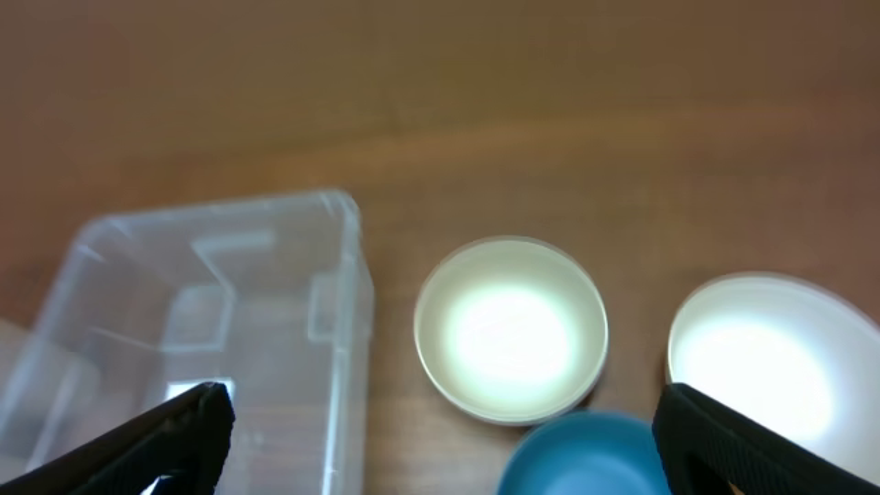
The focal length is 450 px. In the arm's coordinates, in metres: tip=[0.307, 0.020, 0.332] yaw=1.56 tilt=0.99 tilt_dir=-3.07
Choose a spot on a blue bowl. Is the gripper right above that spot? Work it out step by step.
Blue bowl: at (587, 454)
Going straight down, the gripper lands at: (488, 494)
Offset right in the image ≈ 0.085 m
Offset up in the image ≈ 0.029 m
Image right, in the arm's axes = (cos(yaw), sin(yaw)) = (cos(1.56), sin(1.56)) = (0.011, 1.000)
Image up, in the arm's axes = (-sin(yaw), cos(yaw)) = (-1.000, 0.011)
Move = offset right × image right + offset up × image up = 0.085 × (0.011, 1.000) + 0.029 × (-1.000, 0.011) = (-0.028, 0.085) m
Target = tip + move = (0.307, 0.020) + (-0.028, 0.085) = (0.279, 0.105) m
Distance to move = √((-0.028)² + 0.085²) = 0.089 m
Lined up (within 0.02 m)? 0.089 ≥ 0.02, so no
